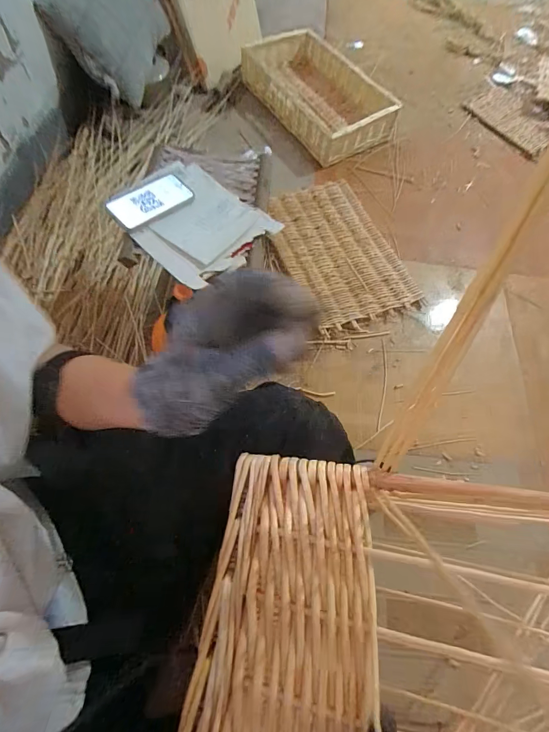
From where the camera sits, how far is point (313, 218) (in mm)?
1084

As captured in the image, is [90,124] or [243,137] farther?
[243,137]

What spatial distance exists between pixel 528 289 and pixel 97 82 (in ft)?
4.258

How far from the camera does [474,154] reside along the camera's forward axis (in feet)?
3.854

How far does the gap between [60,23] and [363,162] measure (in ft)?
2.837

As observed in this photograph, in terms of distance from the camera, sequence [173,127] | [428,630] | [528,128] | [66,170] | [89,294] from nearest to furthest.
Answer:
[428,630]
[89,294]
[66,170]
[173,127]
[528,128]

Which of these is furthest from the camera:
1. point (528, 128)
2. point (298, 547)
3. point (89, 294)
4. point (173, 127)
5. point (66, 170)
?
point (528, 128)

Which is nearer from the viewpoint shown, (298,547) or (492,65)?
(298,547)

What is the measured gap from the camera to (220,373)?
0.709 feet

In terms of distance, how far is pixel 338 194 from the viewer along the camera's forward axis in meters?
1.112

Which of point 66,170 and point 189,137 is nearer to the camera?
point 66,170

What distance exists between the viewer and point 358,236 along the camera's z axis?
107.8 centimetres

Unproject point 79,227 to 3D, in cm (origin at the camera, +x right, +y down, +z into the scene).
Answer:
(-47.2, -33.5, 87.8)

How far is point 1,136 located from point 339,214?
2.765 feet

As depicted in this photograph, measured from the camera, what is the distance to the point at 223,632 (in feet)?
1.040

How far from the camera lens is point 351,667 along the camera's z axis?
0.284 m

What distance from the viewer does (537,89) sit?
1341 millimetres

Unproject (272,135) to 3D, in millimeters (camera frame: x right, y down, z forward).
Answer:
(-6, -757, 1193)

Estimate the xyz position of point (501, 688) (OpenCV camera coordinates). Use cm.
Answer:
(31.3, 44.4, 50.0)

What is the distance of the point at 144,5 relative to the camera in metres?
0.987

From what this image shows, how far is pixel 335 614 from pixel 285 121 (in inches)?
53.35

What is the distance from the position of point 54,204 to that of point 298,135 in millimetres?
780

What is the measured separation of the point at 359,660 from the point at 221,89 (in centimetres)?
147.2
